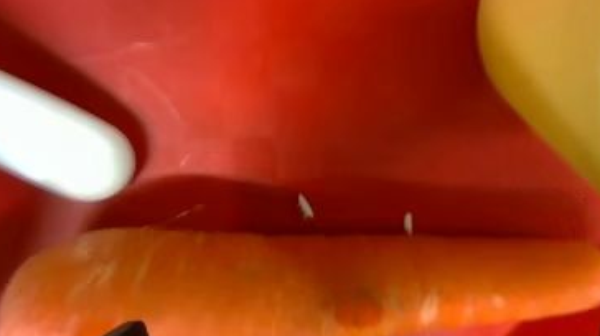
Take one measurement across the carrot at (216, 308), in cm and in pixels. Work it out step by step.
True size ≈ 13.0 cm
Edge pixels: (1, 304), (543, 316)
Apparent size = sqrt((543 - 1)^2 + (316 - 304)^2) = 542 px
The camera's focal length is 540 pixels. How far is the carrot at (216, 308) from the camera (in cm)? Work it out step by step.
Distance from the camera = focal length * true size / apparent size = 540 * 13.0 / 542 = 13.0 cm
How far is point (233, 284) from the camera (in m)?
0.122
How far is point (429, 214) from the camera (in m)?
0.150
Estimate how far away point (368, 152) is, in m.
0.143
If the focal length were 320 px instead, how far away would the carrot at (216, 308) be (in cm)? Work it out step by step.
Distance from the camera = focal length * true size / apparent size = 320 * 13.0 / 542 = 7.7 cm
